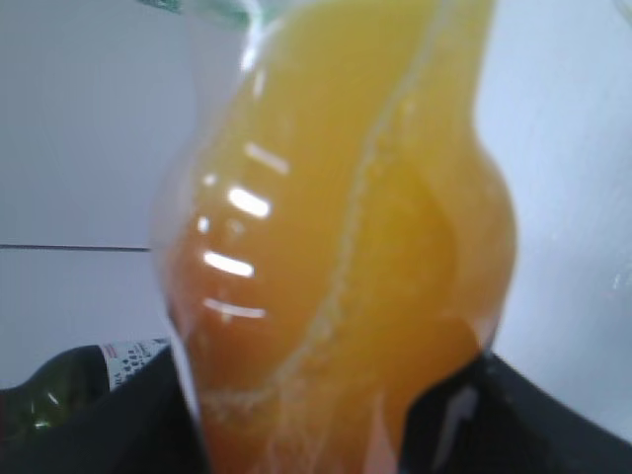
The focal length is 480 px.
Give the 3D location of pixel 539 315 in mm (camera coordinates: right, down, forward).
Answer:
(88, 37, 192)

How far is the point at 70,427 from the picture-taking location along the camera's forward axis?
0.072 m

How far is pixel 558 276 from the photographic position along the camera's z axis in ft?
0.614

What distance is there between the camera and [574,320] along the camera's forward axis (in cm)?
18.1

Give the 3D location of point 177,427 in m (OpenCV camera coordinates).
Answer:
(-0.024, 0.036, 0.085)

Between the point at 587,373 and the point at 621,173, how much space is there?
7.2 centimetres

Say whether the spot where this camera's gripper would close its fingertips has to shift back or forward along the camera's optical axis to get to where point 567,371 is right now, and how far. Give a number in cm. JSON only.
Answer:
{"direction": "forward", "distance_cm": 6.2}

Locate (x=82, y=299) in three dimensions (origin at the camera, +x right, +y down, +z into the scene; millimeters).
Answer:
(-181, 61, 379)

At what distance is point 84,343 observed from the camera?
1.263 feet

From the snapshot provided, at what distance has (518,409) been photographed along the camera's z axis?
0.078 metres

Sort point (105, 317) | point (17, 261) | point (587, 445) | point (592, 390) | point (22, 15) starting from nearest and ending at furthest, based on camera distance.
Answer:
1. point (587, 445)
2. point (592, 390)
3. point (22, 15)
4. point (17, 261)
5. point (105, 317)

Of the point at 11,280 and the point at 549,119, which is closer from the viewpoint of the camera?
the point at 549,119

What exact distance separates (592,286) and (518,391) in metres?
0.113

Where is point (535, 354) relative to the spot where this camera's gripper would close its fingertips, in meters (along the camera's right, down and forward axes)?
(0.084, 0.017, 0.073)

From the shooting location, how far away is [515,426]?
0.074m

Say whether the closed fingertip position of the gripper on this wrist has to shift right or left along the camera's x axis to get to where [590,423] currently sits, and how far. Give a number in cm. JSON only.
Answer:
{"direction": "right", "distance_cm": 3.9}

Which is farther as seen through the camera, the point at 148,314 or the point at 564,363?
the point at 148,314

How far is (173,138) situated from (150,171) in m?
0.032

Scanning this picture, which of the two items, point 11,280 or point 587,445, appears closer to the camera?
point 587,445

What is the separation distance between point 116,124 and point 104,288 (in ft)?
0.423

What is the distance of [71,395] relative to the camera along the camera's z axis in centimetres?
21.3

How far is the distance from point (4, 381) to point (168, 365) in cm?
34.4

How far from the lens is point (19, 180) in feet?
1.115

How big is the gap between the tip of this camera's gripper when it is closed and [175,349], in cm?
3.9

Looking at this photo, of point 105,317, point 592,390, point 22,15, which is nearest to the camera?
point 592,390

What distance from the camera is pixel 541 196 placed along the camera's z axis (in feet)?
0.639

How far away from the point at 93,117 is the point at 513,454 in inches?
14.32
